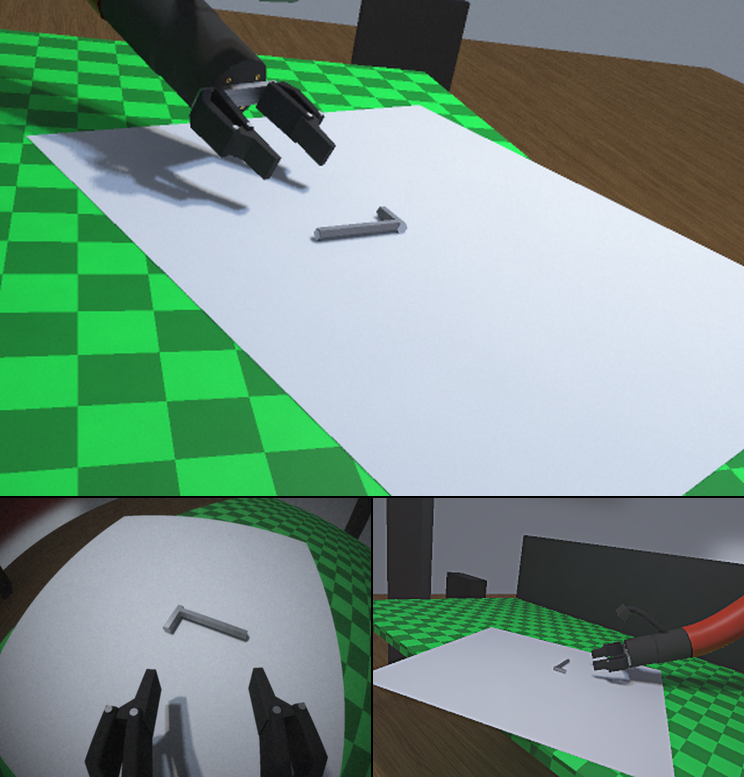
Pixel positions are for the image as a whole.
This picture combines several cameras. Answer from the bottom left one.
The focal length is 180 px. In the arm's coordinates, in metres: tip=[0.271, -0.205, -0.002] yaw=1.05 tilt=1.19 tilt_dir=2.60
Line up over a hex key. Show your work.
Hex key: pixel (203, 621)
Going straight down, the gripper lands at: (203, 692)
Error right in the image ≈ 0.000 m
Error up in the image ≈ 0.067 m
Image right, in the arm's axes = (cos(yaw), sin(yaw)) = (cos(1.05), sin(1.05)) = (0.498, 0.867)
Image up, in the arm's axes = (-sin(yaw), cos(yaw)) = (-0.867, 0.498)
Move = error right × image right + error up × image up = 0.000 × (0.498, 0.867) + 0.067 × (-0.867, 0.498) = (-0.058, 0.033) m
New position = tip + move = (0.271, -0.205) + (-0.058, 0.033) = (0.213, -0.172) m
Length of the move = √((-0.058)² + 0.033²) = 0.067 m
Lined up before the move (within 0.02 m)? 0.067 ≥ 0.02, so no
